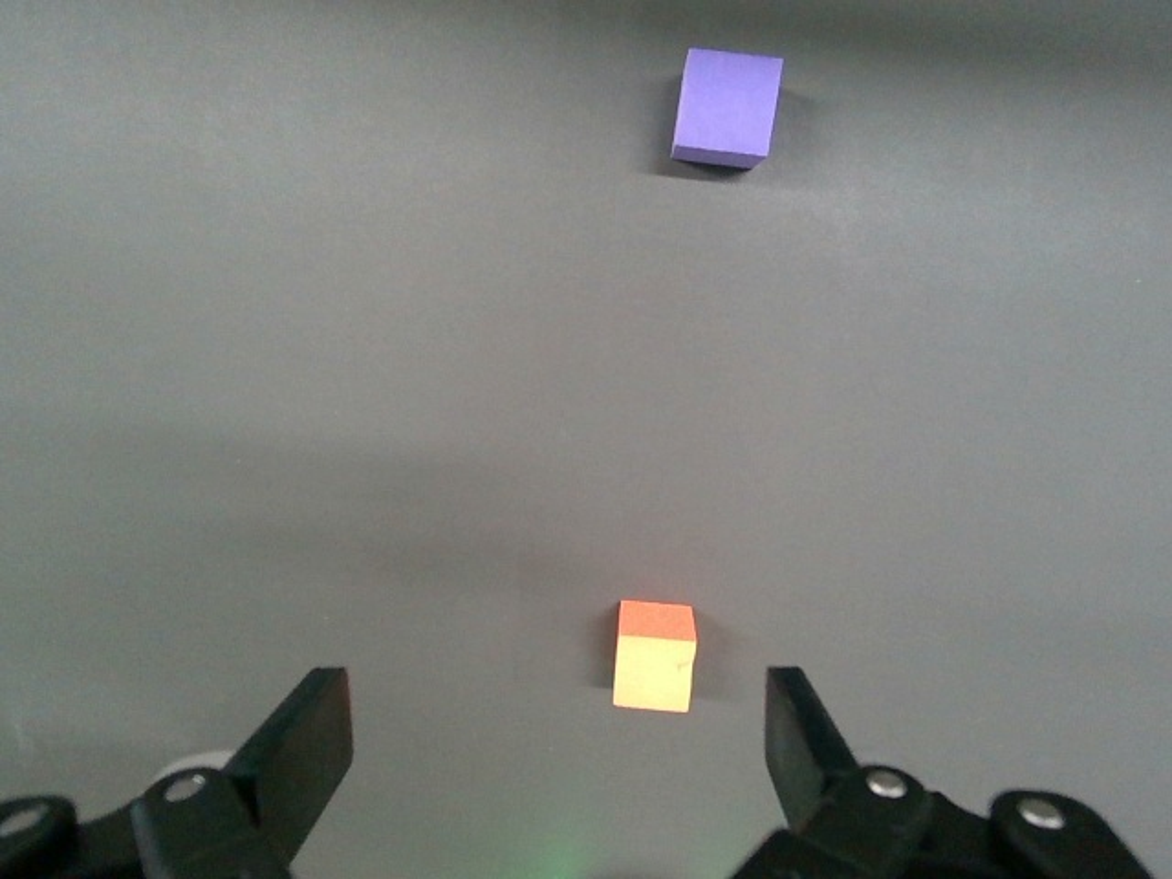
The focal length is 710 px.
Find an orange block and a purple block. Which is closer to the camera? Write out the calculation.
Orange block: at (654, 658), depth ≈ 55.0 cm
Purple block: at (727, 108), depth ≈ 46.4 cm
Depths: 46.4 < 55.0
Closer: purple block
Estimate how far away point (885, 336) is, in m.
0.540
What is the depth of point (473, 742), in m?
0.644
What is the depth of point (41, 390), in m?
0.595
